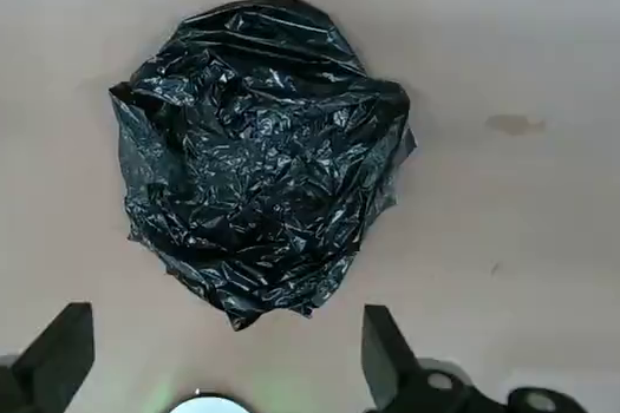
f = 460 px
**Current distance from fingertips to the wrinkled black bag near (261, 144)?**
around 0.399 metres

